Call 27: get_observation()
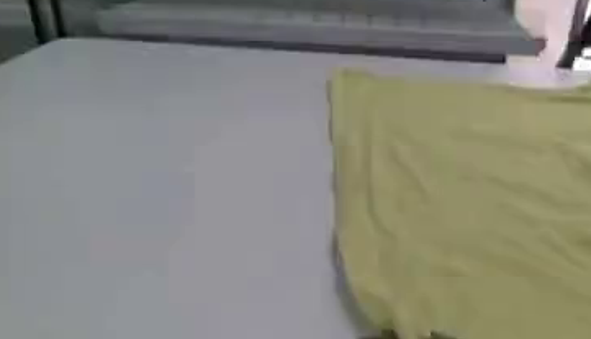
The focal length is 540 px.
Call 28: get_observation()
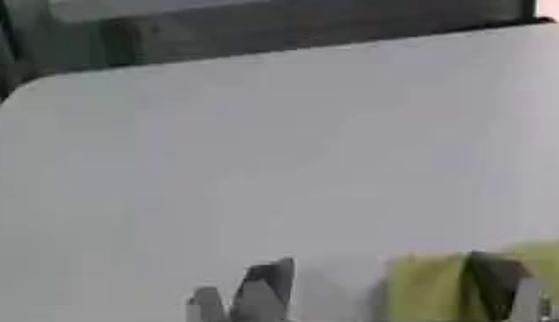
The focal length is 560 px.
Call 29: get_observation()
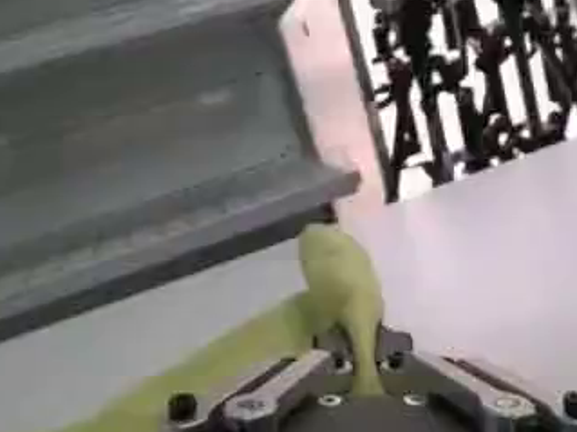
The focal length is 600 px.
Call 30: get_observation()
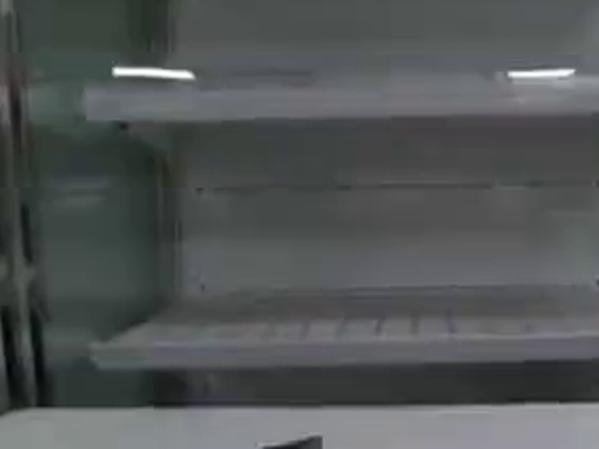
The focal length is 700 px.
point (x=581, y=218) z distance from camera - 130.8 centimetres.
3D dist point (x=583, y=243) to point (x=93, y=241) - 88.6 centimetres.
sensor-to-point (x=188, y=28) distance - 145.2 centimetres.
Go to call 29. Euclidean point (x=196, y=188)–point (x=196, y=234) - 34.5 centimetres.
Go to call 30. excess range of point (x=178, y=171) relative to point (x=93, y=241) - 27.4 centimetres.
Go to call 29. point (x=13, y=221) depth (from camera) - 129.7 centimetres.
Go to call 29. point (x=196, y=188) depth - 135.8 centimetres.
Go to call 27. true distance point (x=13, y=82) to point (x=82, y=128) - 14.2 centimetres.
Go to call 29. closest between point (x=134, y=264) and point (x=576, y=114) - Point (x=134, y=264).
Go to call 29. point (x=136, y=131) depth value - 132.7 centimetres.
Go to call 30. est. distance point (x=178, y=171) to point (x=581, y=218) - 79.6 centimetres.
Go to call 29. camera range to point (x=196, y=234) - 103.0 centimetres.
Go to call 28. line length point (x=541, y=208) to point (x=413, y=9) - 105.1 centimetres.
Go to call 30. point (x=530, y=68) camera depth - 135.9 centimetres.
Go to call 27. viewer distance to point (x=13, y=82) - 53.6 centimetres.
